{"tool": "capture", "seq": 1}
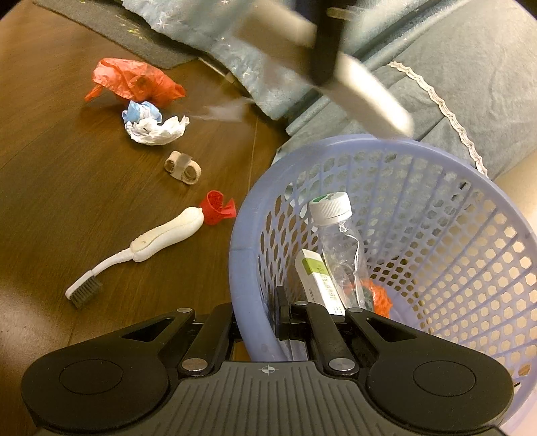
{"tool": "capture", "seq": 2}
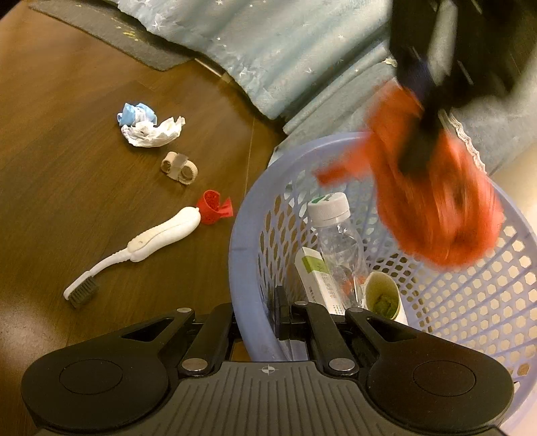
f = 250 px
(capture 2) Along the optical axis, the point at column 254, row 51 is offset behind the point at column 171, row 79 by 14cm.
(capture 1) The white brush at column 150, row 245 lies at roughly 23cm from the camera.
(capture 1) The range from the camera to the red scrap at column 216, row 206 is 32cm.
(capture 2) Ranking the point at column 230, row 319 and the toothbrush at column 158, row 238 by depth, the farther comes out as the toothbrush at column 158, row 238.
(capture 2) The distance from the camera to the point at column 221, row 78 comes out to 63cm.
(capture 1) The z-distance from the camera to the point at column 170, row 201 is 29cm.
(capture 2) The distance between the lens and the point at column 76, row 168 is 21cm.
